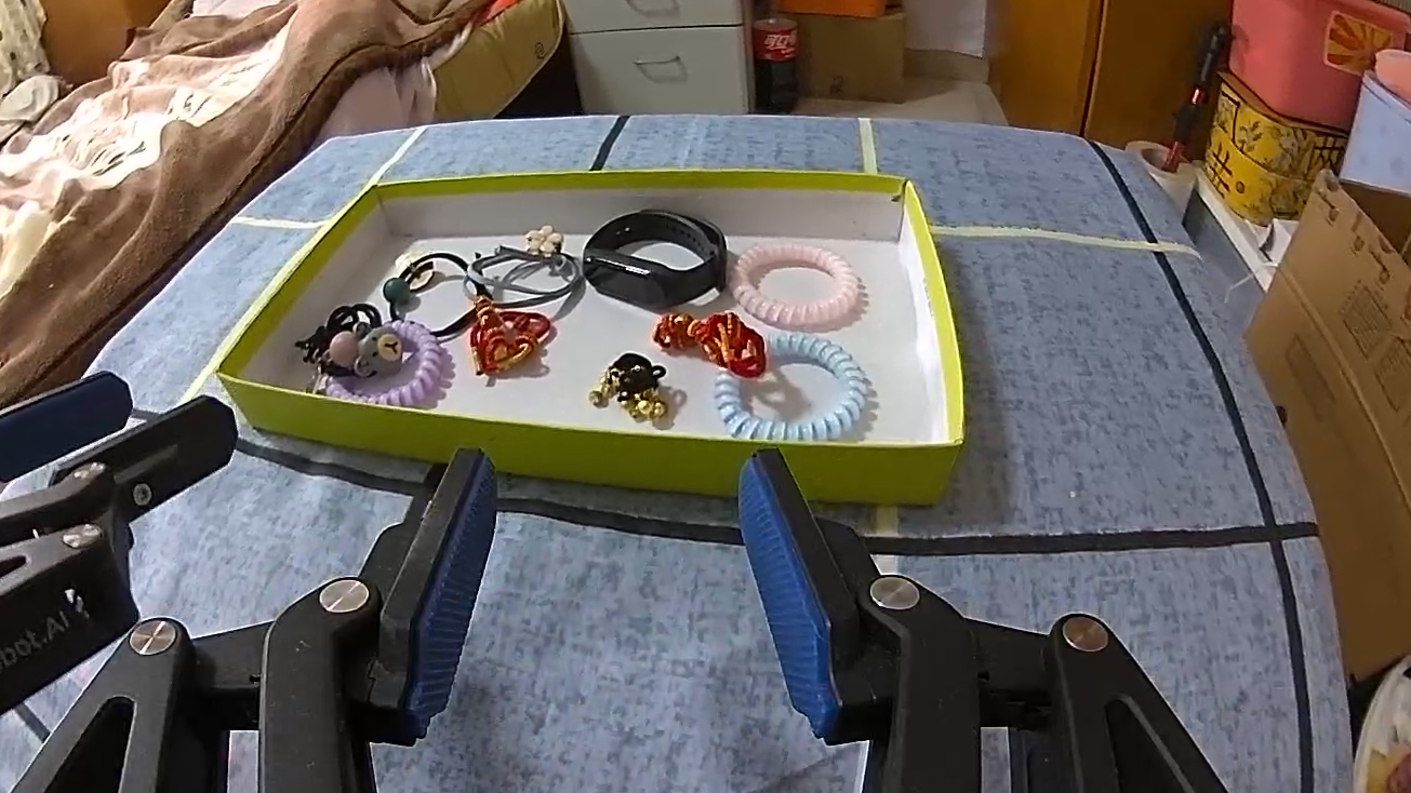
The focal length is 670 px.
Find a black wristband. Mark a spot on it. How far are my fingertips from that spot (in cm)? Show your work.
Where the fingertips would meet: pixel (618, 485), depth ≈ 12.9 cm
Black wristband: pixel (631, 280), depth ≈ 27.2 cm
Ahead = object depth - fingertip depth = 27.2 - 12.9 = 14.3 cm
Right of the fingertips ≈ 0.7 cm
Down from the fingertips ≈ -4.5 cm
Distance = sqrt(ahead^2 + right^2 + down^2) = sqrt(14.3^2 + 0.7^2 + (-4.5)^2) = 15.0 cm
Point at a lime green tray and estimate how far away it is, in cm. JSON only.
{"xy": [626, 455], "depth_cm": 19.8}
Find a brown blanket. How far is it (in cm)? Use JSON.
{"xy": [133, 133], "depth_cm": 91.9}
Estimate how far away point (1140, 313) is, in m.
0.225
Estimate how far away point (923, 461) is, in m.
0.173
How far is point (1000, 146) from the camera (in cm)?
33.8
